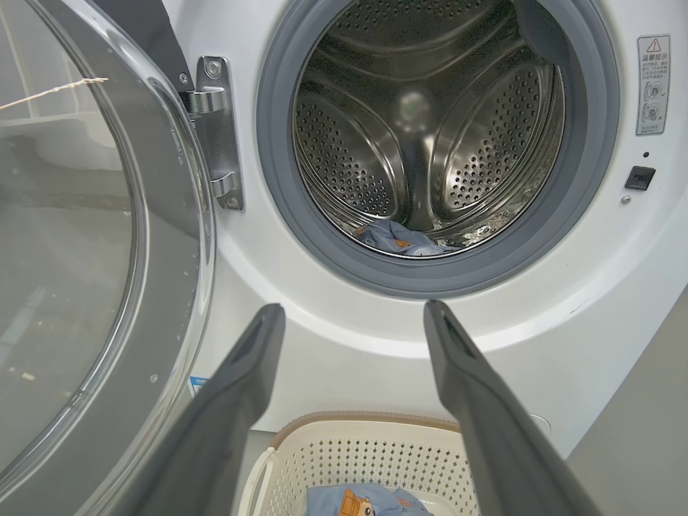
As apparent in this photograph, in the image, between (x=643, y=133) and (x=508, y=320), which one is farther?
(x=508, y=320)

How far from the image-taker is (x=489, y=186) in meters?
0.680

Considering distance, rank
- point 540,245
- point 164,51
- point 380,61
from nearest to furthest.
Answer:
point 164,51 < point 540,245 < point 380,61

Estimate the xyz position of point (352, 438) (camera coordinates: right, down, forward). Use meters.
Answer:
(0.012, 0.235, 0.461)

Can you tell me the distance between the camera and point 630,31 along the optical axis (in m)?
0.256

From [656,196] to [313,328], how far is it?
385mm

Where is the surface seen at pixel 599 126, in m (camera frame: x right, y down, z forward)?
(0.229, -0.118, 0.295)

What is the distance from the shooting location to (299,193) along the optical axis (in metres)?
0.373

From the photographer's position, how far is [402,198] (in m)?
0.714

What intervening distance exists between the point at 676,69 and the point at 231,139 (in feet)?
1.299

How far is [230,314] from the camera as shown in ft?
1.402

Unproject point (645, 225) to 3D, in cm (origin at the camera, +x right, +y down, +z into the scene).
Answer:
(30.2, -3.2, 33.0)

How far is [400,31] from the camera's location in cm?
50.9

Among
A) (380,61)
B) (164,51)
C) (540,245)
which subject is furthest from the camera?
(380,61)

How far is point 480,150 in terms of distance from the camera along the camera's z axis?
64.6 centimetres

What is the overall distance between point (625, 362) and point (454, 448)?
0.777 feet

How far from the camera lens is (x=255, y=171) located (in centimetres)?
36.1

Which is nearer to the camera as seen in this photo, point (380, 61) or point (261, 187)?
point (261, 187)

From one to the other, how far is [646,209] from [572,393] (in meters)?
0.251

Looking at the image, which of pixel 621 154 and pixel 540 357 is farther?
pixel 540 357

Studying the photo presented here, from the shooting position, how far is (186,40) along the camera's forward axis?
29.9cm

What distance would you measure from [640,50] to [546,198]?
0.148 metres

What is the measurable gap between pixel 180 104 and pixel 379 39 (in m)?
0.389
